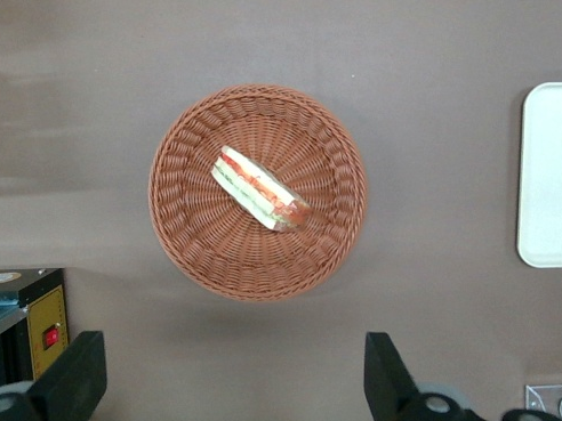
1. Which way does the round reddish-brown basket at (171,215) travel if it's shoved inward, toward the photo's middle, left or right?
right
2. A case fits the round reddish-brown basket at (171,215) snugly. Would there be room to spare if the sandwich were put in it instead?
yes
